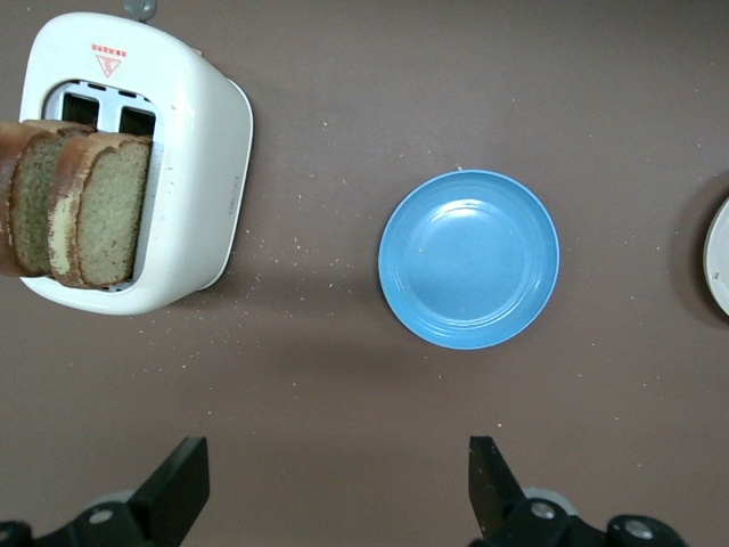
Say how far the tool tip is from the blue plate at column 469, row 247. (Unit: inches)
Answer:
About 14.5 in straight-line.
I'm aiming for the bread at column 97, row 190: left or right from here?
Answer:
The bread at column 97, row 190? left.
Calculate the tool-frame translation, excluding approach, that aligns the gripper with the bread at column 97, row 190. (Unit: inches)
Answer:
It's 6.3 in left and 4.2 in up in the gripper's frame.
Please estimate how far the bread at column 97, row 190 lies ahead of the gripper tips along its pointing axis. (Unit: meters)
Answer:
0.121 m more.
